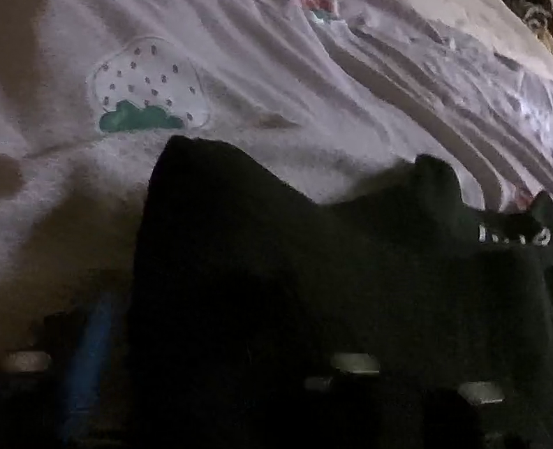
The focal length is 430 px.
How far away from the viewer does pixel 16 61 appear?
0.558 ft

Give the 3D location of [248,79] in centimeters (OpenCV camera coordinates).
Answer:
(-1.4, -8.1, 23.1)

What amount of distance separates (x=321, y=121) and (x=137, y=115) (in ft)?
0.34

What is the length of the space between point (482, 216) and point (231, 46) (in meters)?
0.18

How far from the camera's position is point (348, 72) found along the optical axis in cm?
31.2

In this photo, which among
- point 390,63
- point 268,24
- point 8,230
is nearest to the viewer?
point 8,230

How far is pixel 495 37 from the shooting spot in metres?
0.71

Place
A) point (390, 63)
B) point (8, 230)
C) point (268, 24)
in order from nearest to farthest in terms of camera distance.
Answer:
point (8, 230) < point (268, 24) < point (390, 63)

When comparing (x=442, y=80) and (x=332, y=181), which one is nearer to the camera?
(x=332, y=181)

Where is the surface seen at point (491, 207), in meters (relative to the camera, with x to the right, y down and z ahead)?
(0.146, -0.008, 0.263)

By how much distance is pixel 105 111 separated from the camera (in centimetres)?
16.8

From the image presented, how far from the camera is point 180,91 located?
7.63 inches

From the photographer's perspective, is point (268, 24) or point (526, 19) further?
point (526, 19)

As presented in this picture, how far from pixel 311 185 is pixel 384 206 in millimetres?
36

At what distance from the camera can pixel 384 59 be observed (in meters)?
0.35

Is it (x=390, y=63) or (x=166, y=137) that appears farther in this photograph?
(x=390, y=63)

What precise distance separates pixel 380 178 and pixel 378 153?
2.4cm

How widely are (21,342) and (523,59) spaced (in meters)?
0.88

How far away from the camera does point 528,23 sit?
1.26m

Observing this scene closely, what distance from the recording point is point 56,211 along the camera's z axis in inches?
4.88

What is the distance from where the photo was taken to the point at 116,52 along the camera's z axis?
0.620 feet

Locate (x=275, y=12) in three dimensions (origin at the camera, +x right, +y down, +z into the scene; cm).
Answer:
(0.4, -15.5, 29.1)

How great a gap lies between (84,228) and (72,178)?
0.02m
